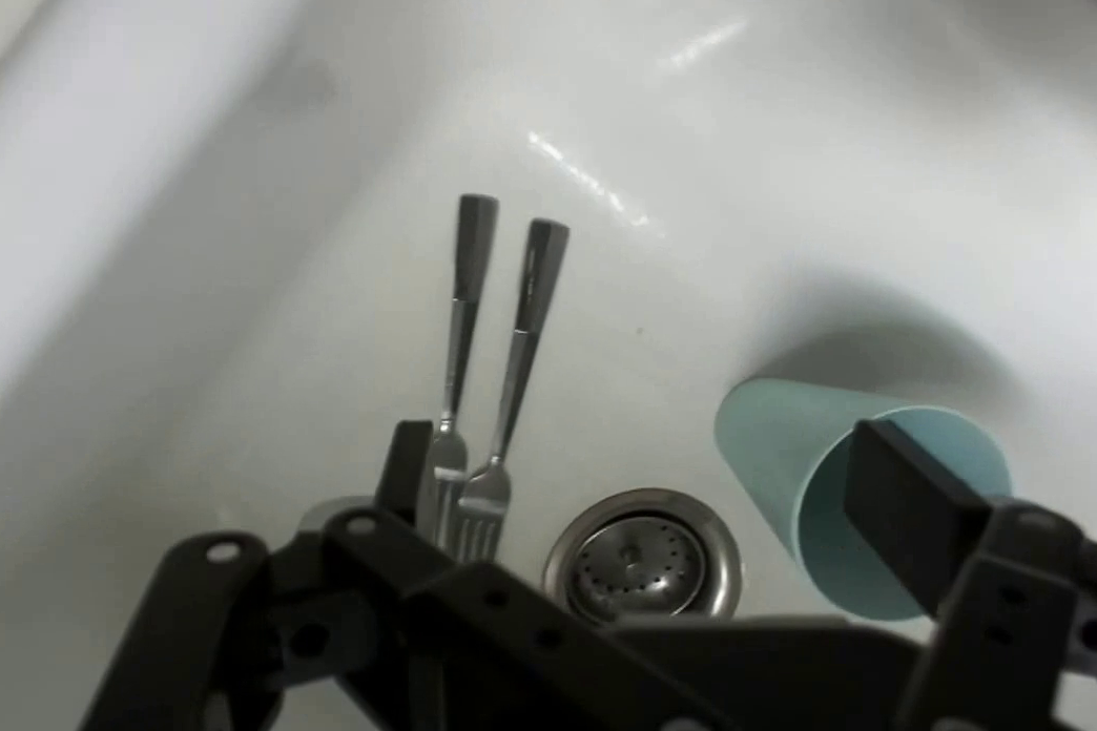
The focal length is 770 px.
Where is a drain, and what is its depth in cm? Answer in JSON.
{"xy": [644, 559], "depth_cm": 43.8}
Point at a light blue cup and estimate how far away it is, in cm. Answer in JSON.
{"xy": [784, 419], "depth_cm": 35.4}
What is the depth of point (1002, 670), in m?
0.08
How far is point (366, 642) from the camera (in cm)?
11.7
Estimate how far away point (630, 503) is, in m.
0.43
